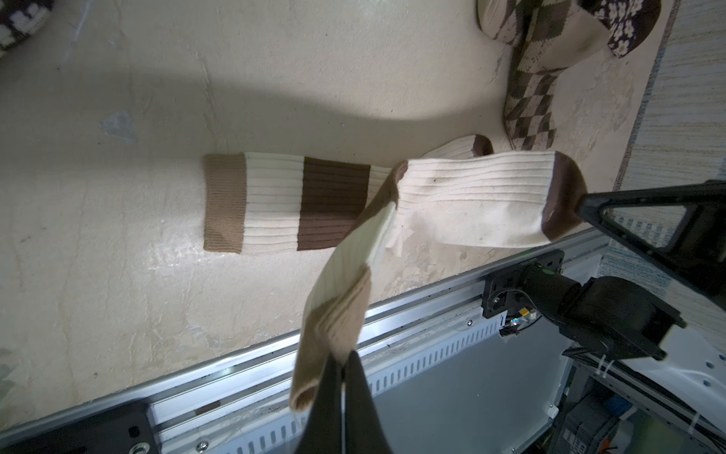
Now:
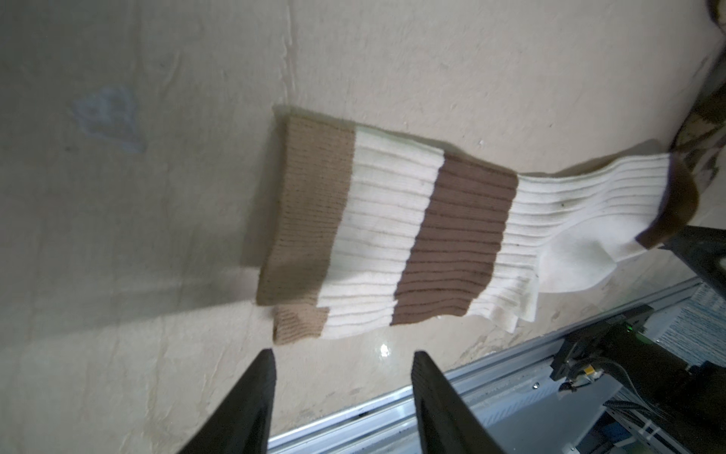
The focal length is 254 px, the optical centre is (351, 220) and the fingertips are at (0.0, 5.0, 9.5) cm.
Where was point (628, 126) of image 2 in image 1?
[456, 106]
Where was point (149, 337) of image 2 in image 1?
[145, 257]
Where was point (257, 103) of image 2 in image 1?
[195, 113]
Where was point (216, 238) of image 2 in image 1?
[180, 191]
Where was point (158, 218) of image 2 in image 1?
[146, 179]
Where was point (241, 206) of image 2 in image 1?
[192, 171]
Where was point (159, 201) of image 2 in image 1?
[146, 169]
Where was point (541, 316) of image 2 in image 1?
[447, 255]
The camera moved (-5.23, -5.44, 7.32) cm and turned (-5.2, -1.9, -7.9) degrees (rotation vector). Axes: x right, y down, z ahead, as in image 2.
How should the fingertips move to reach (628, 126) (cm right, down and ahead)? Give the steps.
In image 1: (456, 106)
Lens distortion: small
Corrected for the turn = (456, 106) rotated by (5.2, 1.9, 7.9) degrees = (488, 92)
Shift in x = 488 - 628 = -140 px
Pixels from centre = 488 - 351 = 137 px
Depth = (focal length * move right - pixels from centre * move ahead) / shift = (254 * (-5.23) - 137 * 7.32) / (-140) = (-1328.42 - 1002.84) / (-140) = -2331.26 / (-140) = 16.7 cm
Right of the camera: about 18.3 cm
Down from the camera: about -5.8 cm
Offset = (right, down, depth) - fingertips = (18.3, -5.8, 16.7) - (0.0, 5.0, 9.5) = (18.3, -10.8, 7.2) cm
If I closed now, would that point be between the fingertips? no
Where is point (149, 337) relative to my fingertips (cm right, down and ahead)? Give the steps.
In image 1: (145, 257)
Lens distortion: small
Corrected for the turn = (145, 257) rotated by (5.2, 1.9, 7.9) degrees = (158, 206)
Shift in y = 206 - 337 = -131 px
Pixels from centre = 206 - 220 = -14 px
Depth = (focal length * move down - pixels from centre * move ahead) / shift = (254 * (-5.44) - (-14) * 7.32) / (-131) = (-1381.76 - (-102.48)) / (-131) = -1279.28 / (-131) = 9.8 cm
Right of the camera: about -7.8 cm
Down from the camera: about 4.2 cm
Offset = (right, down, depth) - fingertips = (-7.8, 4.2, 9.8) - (0.0, 5.0, 9.5) = (-7.8, -0.8, 0.3) cm
If I closed now, would that point be between the fingertips? no
